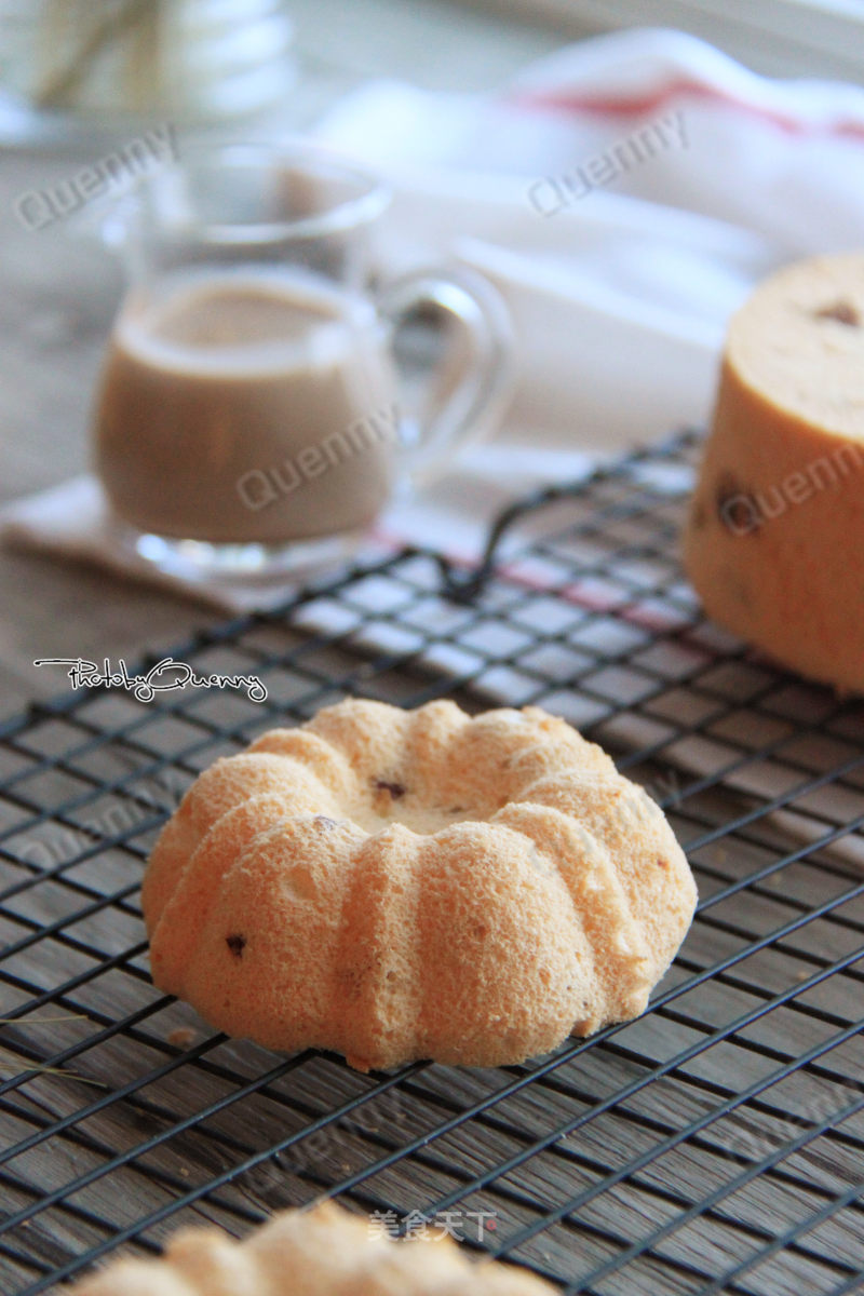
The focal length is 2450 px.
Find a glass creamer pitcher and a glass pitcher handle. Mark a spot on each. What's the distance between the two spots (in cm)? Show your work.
Glass creamer pitcher: at (272, 363), depth ≈ 54.8 cm
Glass pitcher handle: at (476, 364), depth ≈ 59.3 cm
Difference across the image ≈ 4.7 cm
Depth difference = 59.3 - 54.8 = 4.5 cm
Distance = √(difference across the image² + depth difference²) = √(4.7² + 4.5²) = 6.5 cm
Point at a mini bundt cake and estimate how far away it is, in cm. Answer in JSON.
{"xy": [415, 887], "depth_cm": 40.0}
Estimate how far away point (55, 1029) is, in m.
0.421
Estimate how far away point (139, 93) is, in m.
0.786
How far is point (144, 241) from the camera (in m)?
0.554
